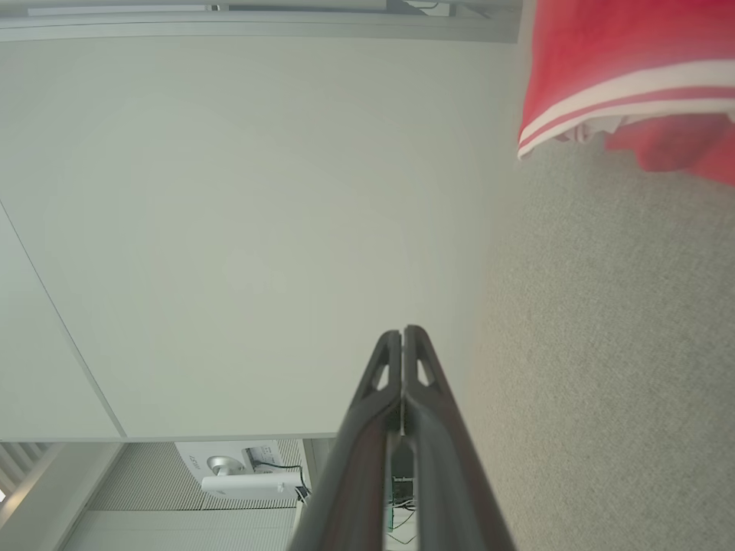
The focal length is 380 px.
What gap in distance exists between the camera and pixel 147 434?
3.102 feet

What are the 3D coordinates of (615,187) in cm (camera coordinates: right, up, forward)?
(13.1, 4.7, 18.8)

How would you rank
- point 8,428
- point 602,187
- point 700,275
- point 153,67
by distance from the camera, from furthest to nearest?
point 8,428
point 153,67
point 602,187
point 700,275

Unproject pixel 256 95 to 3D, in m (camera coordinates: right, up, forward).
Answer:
(-0.173, 0.280, 0.594)

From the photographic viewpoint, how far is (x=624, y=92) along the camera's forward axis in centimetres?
12.7

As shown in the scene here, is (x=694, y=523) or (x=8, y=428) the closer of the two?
(x=694, y=523)

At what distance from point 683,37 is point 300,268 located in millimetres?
671

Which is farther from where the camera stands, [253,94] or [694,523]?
[253,94]

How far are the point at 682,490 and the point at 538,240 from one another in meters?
0.178

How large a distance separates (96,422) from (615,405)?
1.115m

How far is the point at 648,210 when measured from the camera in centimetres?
16.4

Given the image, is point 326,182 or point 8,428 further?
point 8,428

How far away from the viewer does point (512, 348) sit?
33.1cm

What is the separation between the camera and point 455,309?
2.551 ft

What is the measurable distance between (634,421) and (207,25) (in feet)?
2.217

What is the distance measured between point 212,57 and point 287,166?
0.187 m

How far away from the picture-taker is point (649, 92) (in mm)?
119

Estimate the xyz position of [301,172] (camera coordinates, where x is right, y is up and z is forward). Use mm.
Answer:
(-112, 175, 649)

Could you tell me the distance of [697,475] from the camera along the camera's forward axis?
14.1cm

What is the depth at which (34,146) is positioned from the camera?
0.627 metres

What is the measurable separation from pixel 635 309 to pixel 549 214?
4.22 inches

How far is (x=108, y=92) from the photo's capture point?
0.592 metres

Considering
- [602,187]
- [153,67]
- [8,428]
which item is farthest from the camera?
[8,428]
